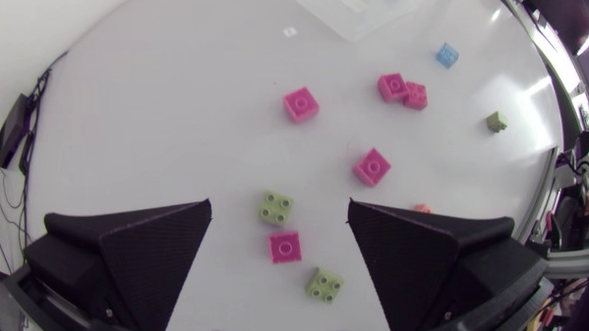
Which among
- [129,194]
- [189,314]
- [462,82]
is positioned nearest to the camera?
[189,314]

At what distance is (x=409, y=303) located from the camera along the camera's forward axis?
0.056m

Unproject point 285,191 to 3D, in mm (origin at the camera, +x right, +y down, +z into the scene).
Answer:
(-10, 29, 249)

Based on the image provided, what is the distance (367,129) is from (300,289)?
0.208 m

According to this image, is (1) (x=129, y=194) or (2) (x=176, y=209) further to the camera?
(1) (x=129, y=194)

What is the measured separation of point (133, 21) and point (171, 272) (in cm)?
50.8

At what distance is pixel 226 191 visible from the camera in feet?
0.811

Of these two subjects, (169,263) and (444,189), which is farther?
(444,189)

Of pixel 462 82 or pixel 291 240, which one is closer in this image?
pixel 291 240

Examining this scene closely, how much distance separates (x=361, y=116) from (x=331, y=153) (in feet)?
0.210

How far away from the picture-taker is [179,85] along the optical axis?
0.271 meters

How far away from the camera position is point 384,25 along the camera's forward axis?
0.307m

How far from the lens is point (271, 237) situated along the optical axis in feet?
0.723

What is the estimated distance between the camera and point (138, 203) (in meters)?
0.239

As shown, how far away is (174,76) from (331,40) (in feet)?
0.793

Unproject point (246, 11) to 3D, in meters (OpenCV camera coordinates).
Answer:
(-0.077, -0.257, 0.302)

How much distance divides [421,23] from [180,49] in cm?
44.2

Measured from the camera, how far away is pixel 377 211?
0.084 m

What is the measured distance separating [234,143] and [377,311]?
0.277 m

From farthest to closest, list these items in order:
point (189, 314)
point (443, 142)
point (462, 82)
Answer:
point (462, 82) > point (443, 142) > point (189, 314)

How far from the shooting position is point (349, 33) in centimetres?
29.5

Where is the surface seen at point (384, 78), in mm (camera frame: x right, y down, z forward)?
(121, -112, 260)

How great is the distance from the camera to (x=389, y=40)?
0.299m
